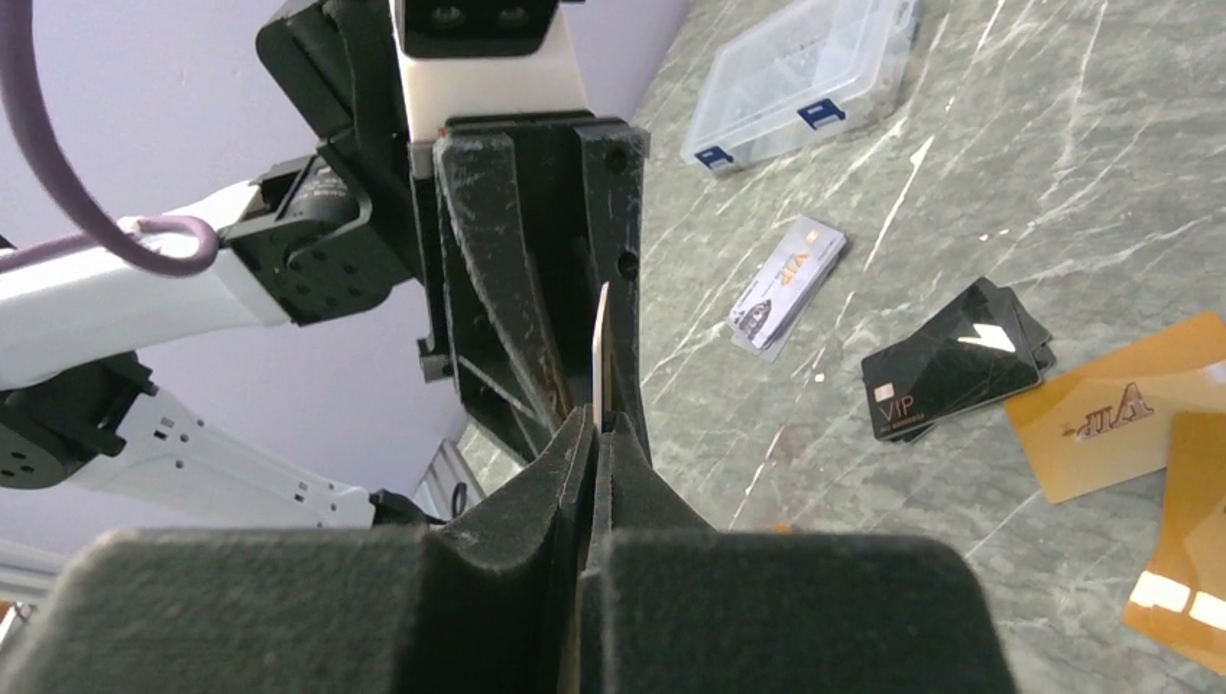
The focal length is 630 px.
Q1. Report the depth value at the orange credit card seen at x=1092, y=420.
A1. Around 26.6 centimeters

